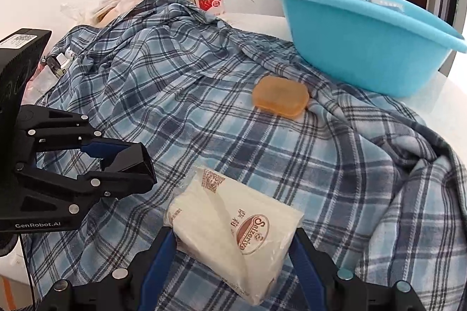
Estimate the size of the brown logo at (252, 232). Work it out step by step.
True size ~ 2.1 cm
Edges: (239, 247), (267, 217)
Apparent size = sqrt((267 - 239)**2 + (247 - 217)**2) = 41 px
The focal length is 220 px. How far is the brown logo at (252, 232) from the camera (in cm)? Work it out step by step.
Distance from the camera = focal length * true size / apparent size = 220 * 2.1 / 41 = 11.3 cm
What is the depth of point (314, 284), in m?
0.075
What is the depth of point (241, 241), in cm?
10.7
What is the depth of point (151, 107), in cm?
26.4
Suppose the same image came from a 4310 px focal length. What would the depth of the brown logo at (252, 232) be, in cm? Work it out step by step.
Distance from the camera = focal length * true size / apparent size = 4310 * 2.1 / 41 = 220.8 cm
